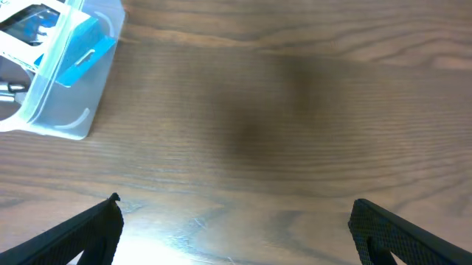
### The blue-and-white precision screwdriver box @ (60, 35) — how far ahead of the fingertips along the approach axis?
Approx. 115 mm

### The blue-and-white precision screwdriver box — left of the gripper or not? Write 1 for yes and 0 for no.
1

### In the wrist-mounted camera's frame, is an up or a down shift needed to point at the blue-and-white precision screwdriver box?
Up

